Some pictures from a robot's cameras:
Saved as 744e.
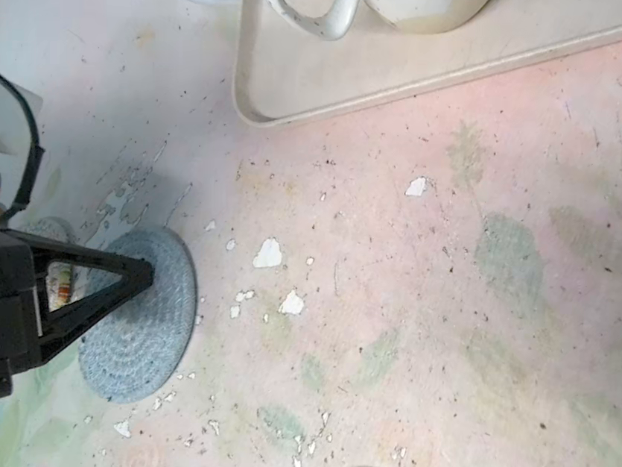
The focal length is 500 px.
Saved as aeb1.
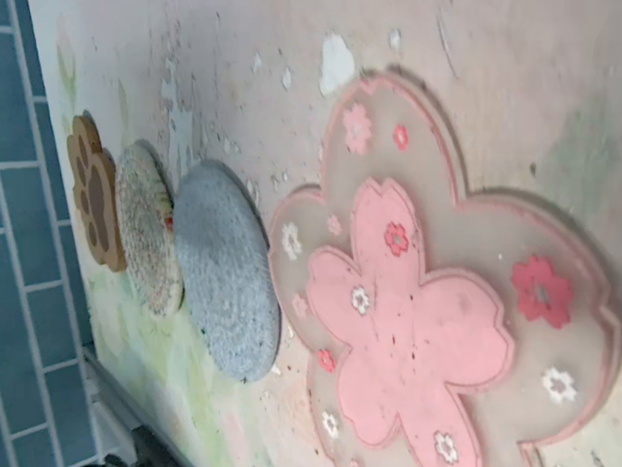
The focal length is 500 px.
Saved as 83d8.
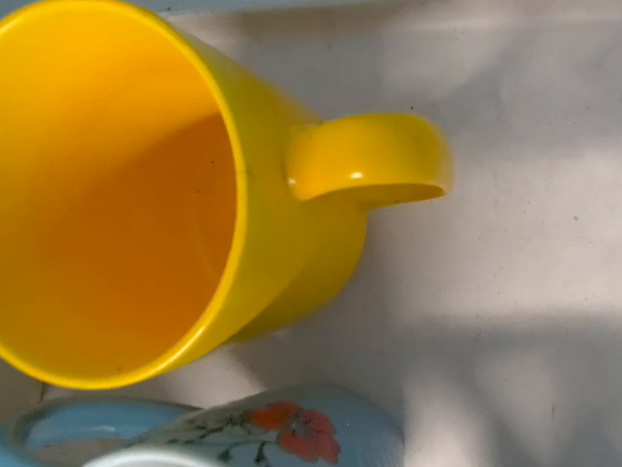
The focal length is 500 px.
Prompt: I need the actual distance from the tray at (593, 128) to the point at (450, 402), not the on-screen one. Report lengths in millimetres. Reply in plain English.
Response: The 3D distance between the tray at (593, 128) and the point at (450, 402) comes to 111 mm.

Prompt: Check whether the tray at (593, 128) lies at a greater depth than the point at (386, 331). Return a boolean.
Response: false

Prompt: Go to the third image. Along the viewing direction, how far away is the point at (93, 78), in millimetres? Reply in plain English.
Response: The distance between the lens and the point at (93, 78) is 150 mm.

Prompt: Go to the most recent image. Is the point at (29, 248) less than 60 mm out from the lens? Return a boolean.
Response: false

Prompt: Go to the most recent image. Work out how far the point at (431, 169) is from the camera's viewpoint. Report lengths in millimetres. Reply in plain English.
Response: The z-distance from the camera to the point at (431, 169) is 118 mm.

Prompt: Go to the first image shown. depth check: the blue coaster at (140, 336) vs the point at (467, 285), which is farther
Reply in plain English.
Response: As for the blue coaster at (140, 336) and the point at (467, 285), the farther away is the blue coaster at (140, 336).

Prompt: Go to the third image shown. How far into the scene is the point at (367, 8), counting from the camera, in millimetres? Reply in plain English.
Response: From the look of it, the point at (367, 8) is 197 mm from the camera.

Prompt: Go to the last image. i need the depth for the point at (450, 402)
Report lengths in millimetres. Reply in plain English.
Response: Measured from the camera, the point at (450, 402) is 187 mm away.

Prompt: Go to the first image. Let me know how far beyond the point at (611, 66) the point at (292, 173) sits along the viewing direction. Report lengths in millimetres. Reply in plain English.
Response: Subtracting the depth of the point at (611, 66) from that of the point at (292, 173) gives 103 mm.

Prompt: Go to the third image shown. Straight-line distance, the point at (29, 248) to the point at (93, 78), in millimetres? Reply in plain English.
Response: A straight line from the point at (29, 248) to the point at (93, 78) would be 44 mm long.

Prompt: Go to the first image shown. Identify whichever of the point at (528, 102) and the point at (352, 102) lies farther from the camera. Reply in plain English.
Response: Of the point at (528, 102) and the point at (352, 102), the camera is farther from the point at (352, 102).

